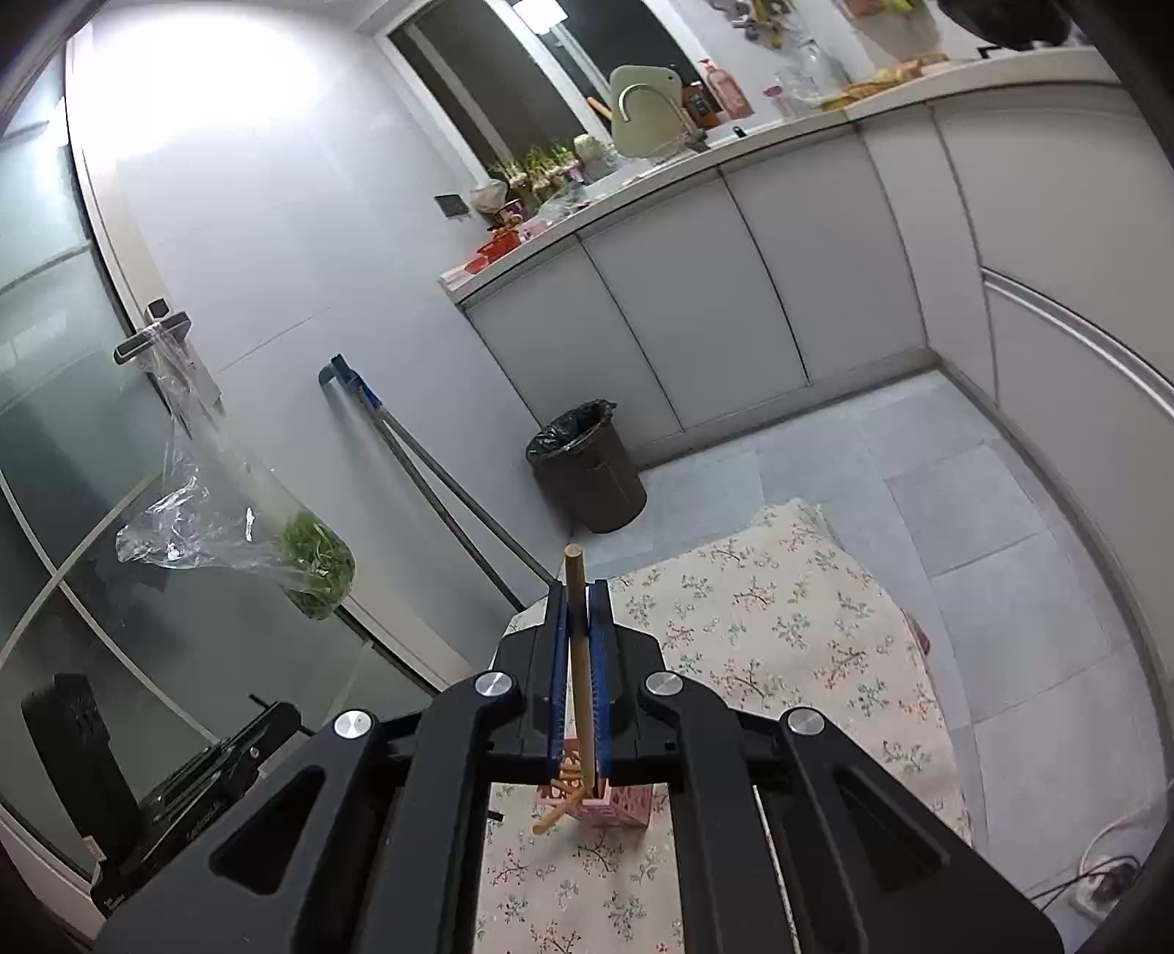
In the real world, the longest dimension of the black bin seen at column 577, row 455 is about 36.9 centimeters.
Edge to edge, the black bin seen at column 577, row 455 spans 25.0 centimeters.
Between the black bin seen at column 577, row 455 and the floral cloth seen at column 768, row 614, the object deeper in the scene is the black bin.
